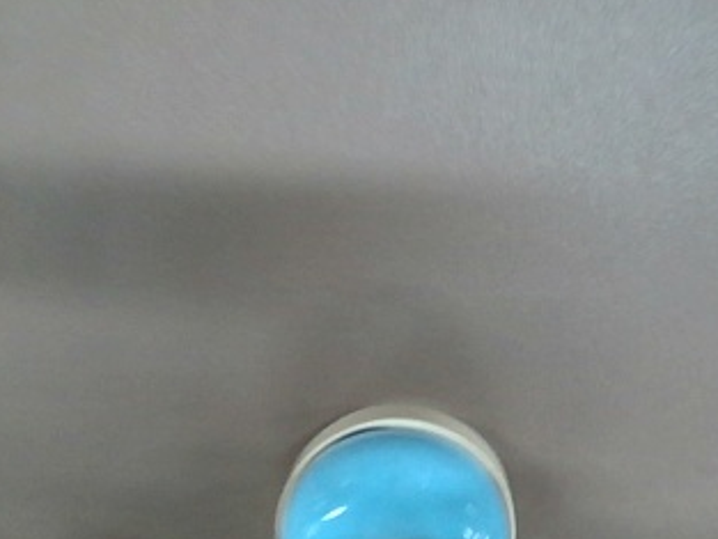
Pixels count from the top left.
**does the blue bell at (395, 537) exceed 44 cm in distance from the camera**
No

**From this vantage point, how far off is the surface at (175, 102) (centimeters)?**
Approximately 23.3 cm

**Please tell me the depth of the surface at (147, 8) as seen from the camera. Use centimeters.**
Approximately 23.0 cm

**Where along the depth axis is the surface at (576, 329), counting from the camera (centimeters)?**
Approximately 23.2 cm

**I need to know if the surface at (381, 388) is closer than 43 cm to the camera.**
Yes

